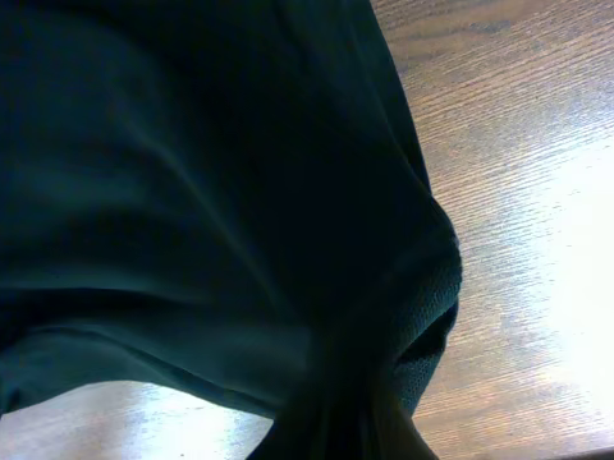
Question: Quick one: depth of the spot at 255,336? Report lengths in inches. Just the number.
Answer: 11.7

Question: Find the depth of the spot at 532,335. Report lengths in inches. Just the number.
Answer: 10.6

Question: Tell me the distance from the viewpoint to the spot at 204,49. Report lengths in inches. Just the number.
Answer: 9.4

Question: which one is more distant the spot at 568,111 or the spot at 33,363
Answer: spot at 33,363

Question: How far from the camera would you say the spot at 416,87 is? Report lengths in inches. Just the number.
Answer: 9.1

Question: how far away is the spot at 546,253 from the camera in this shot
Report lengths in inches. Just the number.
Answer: 9.7

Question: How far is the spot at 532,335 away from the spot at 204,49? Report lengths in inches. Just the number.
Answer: 10.9

